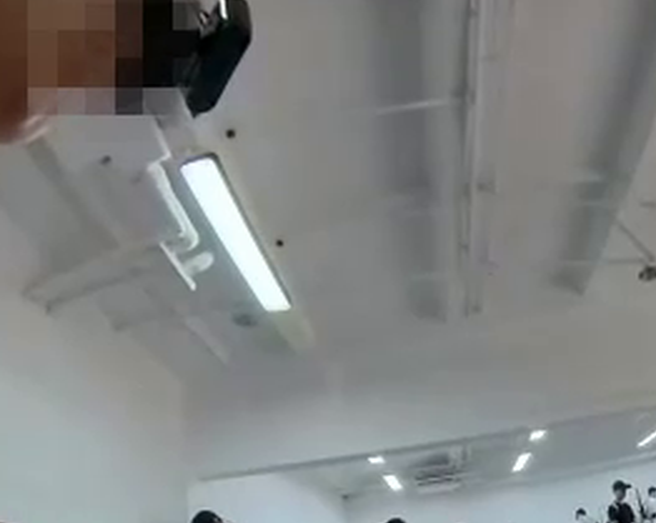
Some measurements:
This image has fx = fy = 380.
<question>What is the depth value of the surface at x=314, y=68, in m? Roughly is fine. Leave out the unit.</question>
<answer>2.2</answer>
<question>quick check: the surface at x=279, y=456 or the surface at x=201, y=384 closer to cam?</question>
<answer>surface at x=279, y=456</answer>
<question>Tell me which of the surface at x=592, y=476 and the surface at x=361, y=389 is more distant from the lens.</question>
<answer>surface at x=592, y=476</answer>
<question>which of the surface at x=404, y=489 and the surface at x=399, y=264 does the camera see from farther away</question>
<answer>surface at x=404, y=489</answer>
